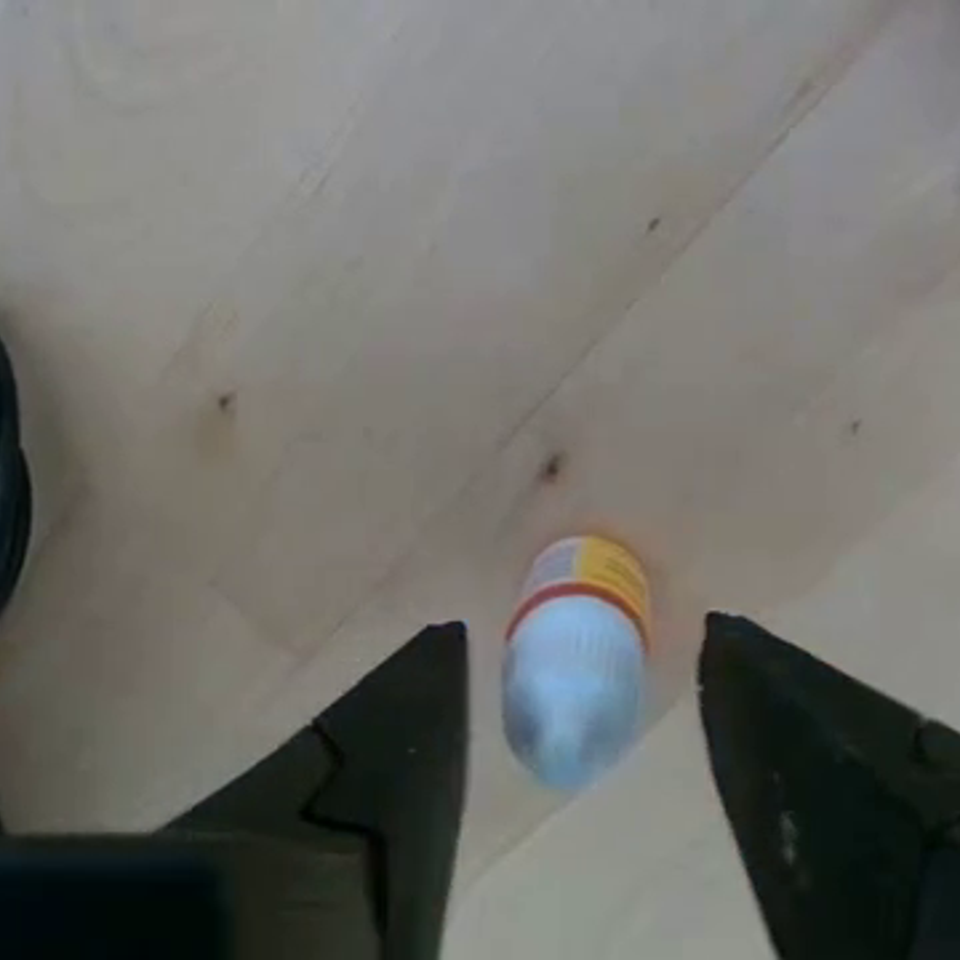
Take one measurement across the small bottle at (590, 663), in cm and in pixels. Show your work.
Real size ≈ 1.6 cm
Endpoints: (504, 656), (643, 668)
Size in pixels = √((643 − 504)² + (668 − 656)²) = 140 px
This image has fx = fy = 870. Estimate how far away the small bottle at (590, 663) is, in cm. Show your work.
Depth = focal length × real size ÷ size in pixels = 870 × 1.6 ÷ 140 = 9.9 cm
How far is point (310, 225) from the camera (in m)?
0.126
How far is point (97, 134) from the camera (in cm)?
12.7
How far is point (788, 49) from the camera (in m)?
0.110
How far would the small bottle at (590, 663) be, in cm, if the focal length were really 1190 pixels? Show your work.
Depth = focal length × real size ÷ size in pixels = 1190 × 1.6 ÷ 140 = 13.6 cm
